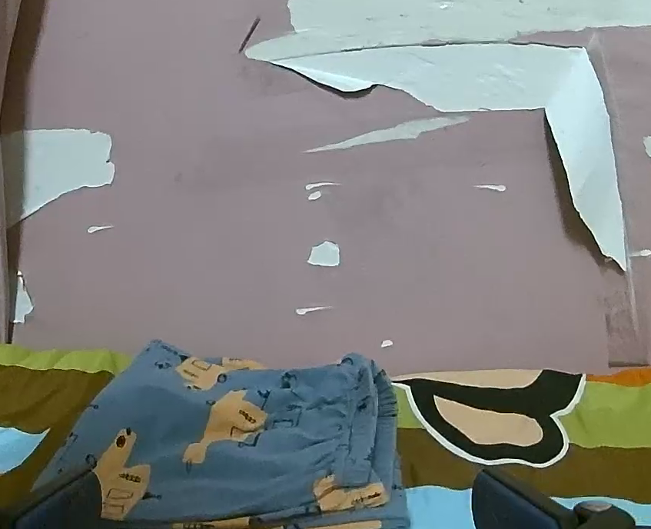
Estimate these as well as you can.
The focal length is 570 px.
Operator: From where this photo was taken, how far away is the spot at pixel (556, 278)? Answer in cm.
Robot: roughly 49.5 cm
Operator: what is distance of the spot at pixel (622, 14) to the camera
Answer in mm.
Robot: roughly 440 mm
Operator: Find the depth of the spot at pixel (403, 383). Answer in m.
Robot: roughly 0.457 m
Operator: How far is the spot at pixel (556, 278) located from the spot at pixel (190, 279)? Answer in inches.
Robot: roughly 13.4 in
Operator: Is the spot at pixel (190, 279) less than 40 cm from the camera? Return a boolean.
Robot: false
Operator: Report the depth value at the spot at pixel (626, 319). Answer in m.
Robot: roughly 0.493 m
